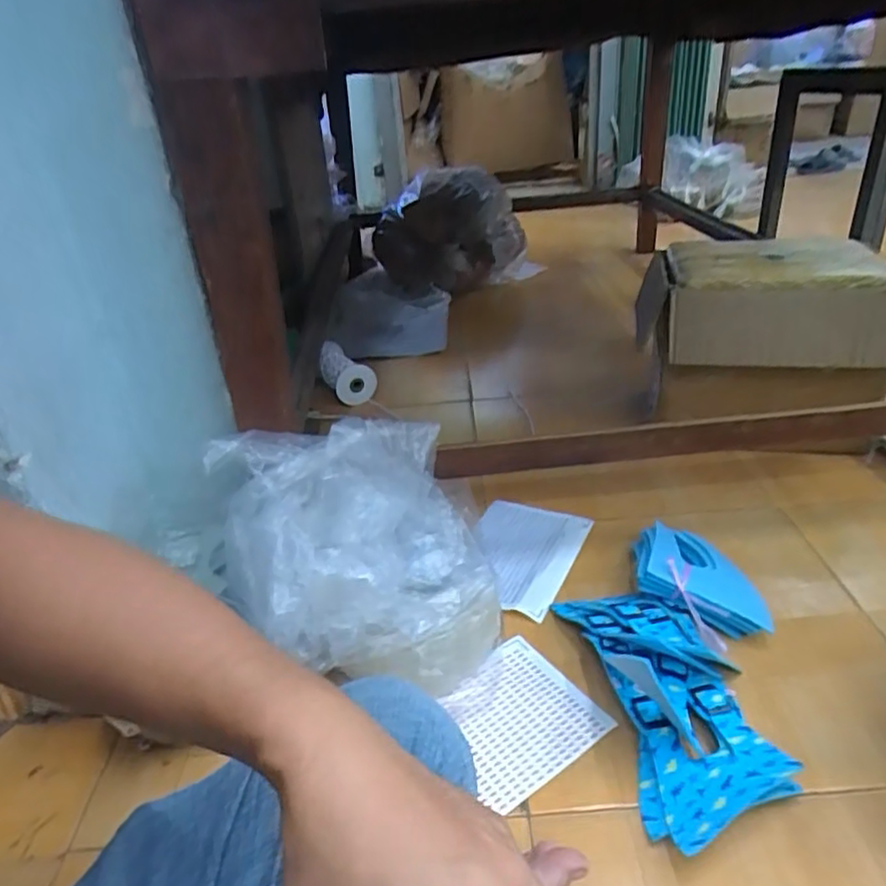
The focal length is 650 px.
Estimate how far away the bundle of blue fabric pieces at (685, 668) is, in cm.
65.4
